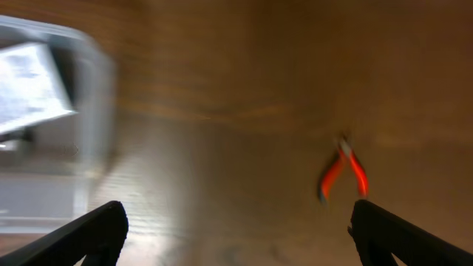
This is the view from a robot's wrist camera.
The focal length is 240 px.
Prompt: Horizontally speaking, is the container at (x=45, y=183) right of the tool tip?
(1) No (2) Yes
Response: 1

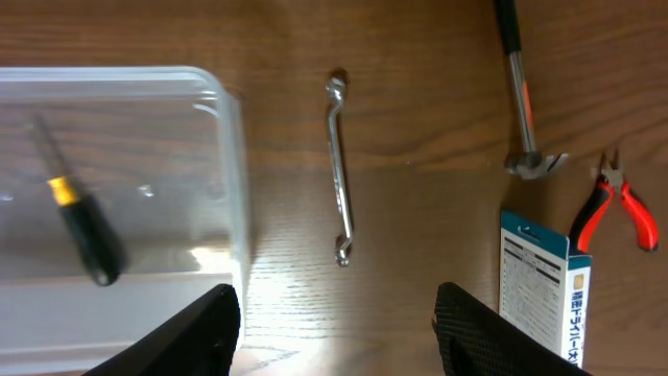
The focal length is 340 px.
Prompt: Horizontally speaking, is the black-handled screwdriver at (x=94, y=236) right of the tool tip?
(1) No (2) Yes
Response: 1

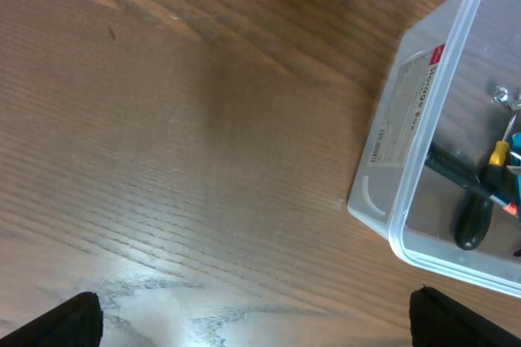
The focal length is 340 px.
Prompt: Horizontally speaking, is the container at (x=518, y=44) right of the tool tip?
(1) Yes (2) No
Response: 1

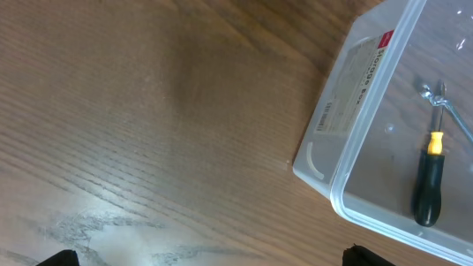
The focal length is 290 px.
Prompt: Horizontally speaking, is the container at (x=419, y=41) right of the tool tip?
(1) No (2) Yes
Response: 2

